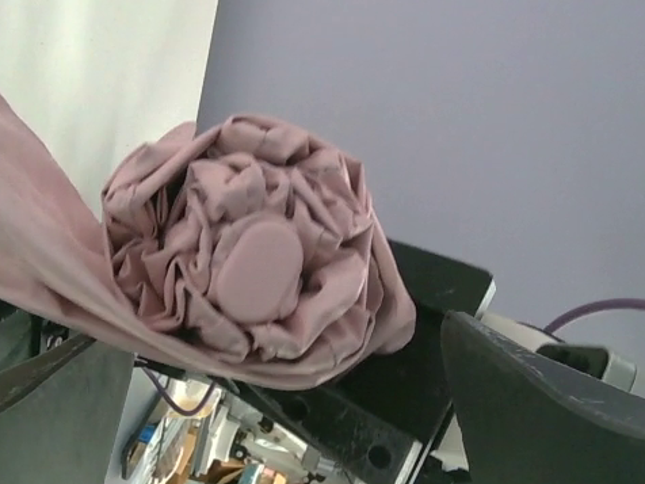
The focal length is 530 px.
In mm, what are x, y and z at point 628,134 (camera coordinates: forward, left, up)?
(681, -381, 134)

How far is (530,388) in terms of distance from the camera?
0.303 ft

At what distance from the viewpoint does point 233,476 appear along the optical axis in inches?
156.45

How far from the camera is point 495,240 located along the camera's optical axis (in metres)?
0.746

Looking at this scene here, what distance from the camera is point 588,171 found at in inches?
27.56

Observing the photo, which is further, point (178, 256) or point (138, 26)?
point (138, 26)

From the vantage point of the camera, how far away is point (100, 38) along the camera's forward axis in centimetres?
41.3

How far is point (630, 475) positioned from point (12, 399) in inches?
3.53

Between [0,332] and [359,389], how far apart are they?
12.74 inches

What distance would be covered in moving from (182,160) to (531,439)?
3.44 inches

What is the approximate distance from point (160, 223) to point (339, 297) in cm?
4.3

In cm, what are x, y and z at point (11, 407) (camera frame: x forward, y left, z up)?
(7.9, 4.9, -2.6)

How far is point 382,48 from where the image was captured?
2.272 feet

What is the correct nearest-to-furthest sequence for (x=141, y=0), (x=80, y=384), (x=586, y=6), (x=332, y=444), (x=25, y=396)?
1. (x=25, y=396)
2. (x=80, y=384)
3. (x=332, y=444)
4. (x=141, y=0)
5. (x=586, y=6)

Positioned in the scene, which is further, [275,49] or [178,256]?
[275,49]

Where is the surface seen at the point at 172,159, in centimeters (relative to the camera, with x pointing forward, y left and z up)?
(11.4, 3.3, 1.8)

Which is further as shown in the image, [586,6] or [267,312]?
[586,6]

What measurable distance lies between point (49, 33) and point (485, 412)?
37.0 centimetres

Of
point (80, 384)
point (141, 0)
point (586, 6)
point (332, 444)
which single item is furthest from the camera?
point (586, 6)

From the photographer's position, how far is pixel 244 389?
0.193 metres

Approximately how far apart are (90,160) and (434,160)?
1.473 feet

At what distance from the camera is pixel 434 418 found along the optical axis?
18.3 centimetres

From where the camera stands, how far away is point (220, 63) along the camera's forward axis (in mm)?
719
